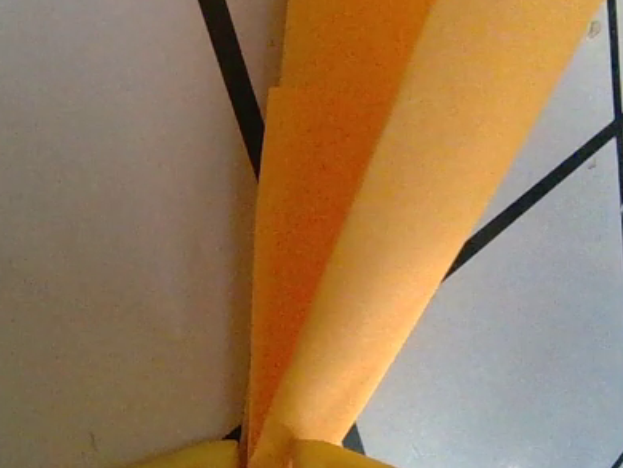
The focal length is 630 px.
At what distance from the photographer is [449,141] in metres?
0.088

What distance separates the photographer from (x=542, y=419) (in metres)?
0.155

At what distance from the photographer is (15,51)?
0.063m

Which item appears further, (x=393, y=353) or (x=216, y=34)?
(x=393, y=353)

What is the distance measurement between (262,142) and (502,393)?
8.7 centimetres

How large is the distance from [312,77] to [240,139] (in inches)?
0.49

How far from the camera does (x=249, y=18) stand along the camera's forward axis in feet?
0.268

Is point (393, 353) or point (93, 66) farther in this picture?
point (393, 353)

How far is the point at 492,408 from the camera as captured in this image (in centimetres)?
13.9

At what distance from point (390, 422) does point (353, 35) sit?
0.069m

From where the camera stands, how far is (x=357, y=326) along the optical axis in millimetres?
90

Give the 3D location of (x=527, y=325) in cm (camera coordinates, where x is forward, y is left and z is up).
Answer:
(14.3, -4.7, -2.0)

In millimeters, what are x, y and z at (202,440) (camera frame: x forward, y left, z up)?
(88, 15, -29)

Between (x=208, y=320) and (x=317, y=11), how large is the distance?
0.142ft

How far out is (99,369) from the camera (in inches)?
2.96

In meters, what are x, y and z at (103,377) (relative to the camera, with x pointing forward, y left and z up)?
(0.076, 0.026, -0.018)

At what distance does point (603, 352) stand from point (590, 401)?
0.044 feet

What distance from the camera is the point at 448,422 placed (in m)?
0.128

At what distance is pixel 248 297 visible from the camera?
0.089 metres
